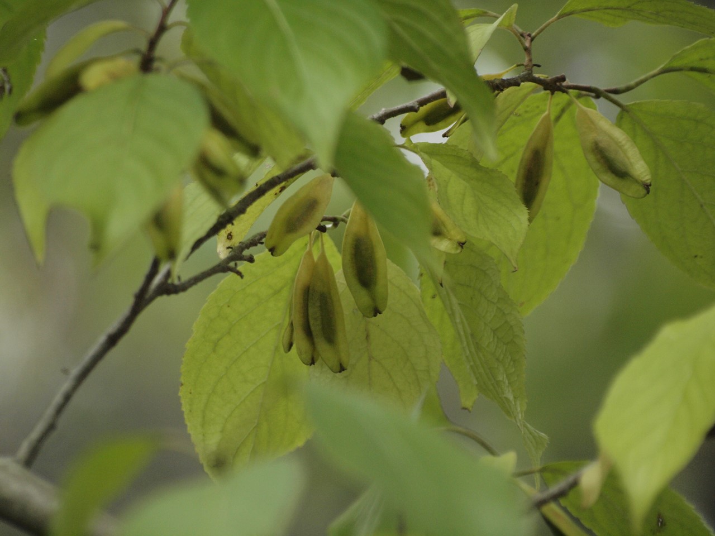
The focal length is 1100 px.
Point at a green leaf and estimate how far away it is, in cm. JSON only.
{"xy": [247, 367], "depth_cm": 36.2}
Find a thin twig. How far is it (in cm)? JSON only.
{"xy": [84, 371], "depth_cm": 28.4}
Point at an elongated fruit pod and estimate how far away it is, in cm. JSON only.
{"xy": [327, 316], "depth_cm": 32.4}
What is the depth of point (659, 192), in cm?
37.1
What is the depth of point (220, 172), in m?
0.24
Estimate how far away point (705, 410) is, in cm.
22.8
